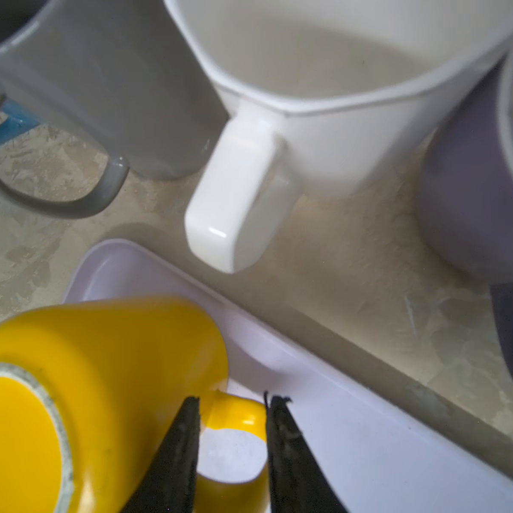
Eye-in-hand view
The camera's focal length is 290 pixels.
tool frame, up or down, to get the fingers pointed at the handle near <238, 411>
Go down.

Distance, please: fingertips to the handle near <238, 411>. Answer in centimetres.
That's about 2.8 centimetres.

